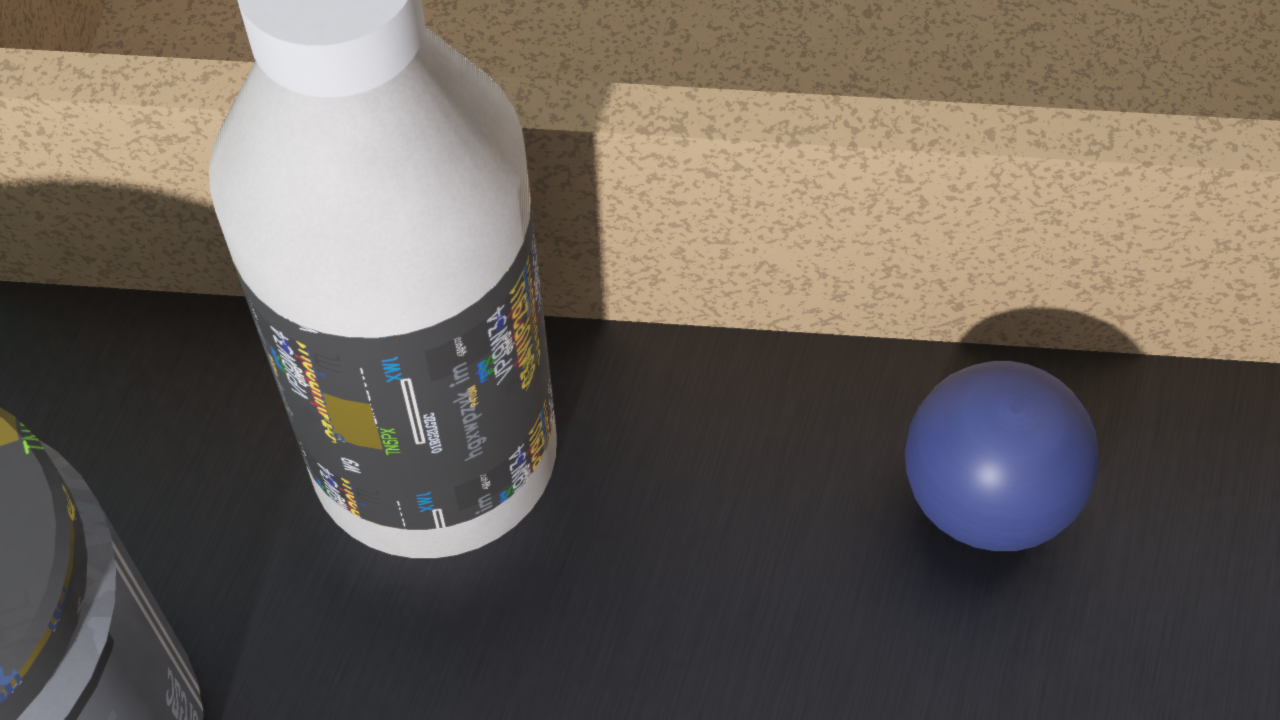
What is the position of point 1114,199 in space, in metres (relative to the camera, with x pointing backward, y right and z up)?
(-0.405, 0.103, 0.035)

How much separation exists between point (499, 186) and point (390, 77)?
36mm

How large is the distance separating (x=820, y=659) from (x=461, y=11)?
0.692 ft

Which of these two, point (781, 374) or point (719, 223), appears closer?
point (719, 223)

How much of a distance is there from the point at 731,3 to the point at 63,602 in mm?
270

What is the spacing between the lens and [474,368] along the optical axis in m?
0.37

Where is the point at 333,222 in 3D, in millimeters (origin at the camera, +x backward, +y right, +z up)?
(-328, -54, 24)

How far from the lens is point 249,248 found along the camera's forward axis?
338mm

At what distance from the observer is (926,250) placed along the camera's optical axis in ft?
1.40

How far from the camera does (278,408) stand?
0.45 meters

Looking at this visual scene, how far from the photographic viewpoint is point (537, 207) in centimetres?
42.6

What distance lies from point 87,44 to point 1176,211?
291 mm

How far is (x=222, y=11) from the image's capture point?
1.692 feet

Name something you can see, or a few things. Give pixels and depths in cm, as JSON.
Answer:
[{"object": "bottle", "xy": [390, 271], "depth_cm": 33.4}]

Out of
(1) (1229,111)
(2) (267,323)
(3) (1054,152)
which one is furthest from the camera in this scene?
(1) (1229,111)

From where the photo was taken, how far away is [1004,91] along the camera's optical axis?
49.7cm

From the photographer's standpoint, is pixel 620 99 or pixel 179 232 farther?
pixel 179 232

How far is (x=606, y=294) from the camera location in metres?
0.46
